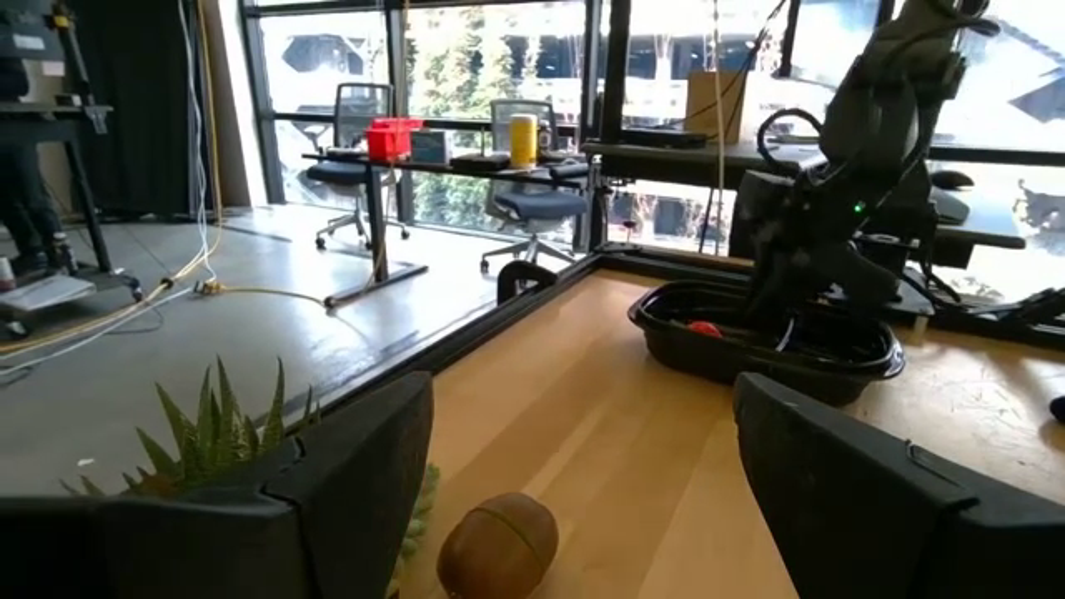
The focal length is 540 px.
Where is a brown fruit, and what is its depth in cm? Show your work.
Location: (501, 546)
Edge pixels: (443, 545), (556, 545)
Size in pixels = 556 - 443 = 113 px
Real size: about 5.7 cm
Distance from the camera = focal length * real size / size in pixels = 540 * 5.7 / 113 = 27.2 cm
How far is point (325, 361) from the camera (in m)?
2.08
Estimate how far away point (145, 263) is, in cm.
303.2
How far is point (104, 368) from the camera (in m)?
1.98
